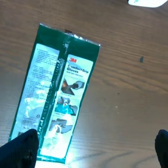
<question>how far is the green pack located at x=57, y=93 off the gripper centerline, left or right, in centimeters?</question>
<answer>8.5 cm left.</answer>
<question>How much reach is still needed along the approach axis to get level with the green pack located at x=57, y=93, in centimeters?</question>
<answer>22.2 cm.</answer>
